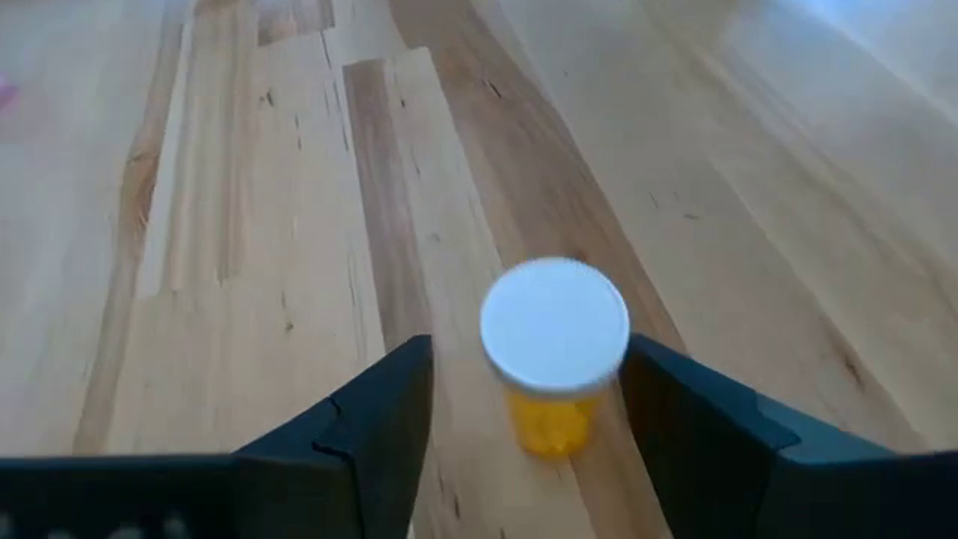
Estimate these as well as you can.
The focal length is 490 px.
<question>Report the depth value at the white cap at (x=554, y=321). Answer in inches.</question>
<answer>3.3 inches</answer>
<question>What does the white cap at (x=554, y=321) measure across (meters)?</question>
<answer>0.025 meters</answer>
